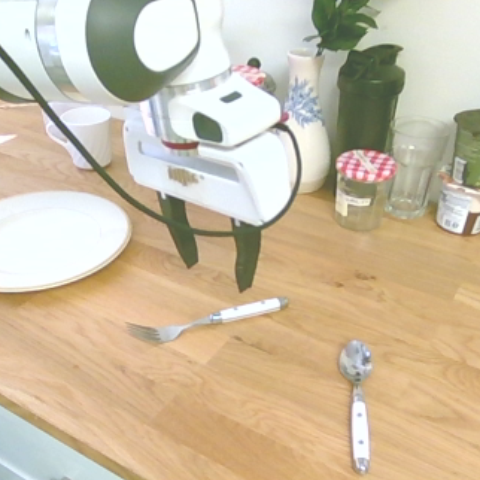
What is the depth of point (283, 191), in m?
0.514
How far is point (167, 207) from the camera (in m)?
0.626
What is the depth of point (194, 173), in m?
0.551
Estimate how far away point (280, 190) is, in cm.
51.0
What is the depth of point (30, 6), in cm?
39.7
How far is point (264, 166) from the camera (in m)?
0.491
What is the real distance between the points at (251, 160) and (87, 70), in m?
0.147
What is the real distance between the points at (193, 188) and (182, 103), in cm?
9.7
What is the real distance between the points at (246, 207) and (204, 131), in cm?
7.6
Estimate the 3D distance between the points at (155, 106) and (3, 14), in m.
0.135
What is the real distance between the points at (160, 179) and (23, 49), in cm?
20.6
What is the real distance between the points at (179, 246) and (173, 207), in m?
0.049
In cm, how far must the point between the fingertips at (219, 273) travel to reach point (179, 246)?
5.4
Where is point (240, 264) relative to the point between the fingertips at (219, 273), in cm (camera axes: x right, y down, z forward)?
2.2, -0.6, -5.6
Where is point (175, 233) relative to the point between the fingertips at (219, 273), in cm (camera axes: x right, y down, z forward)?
-4.9, -4.4, 0.0
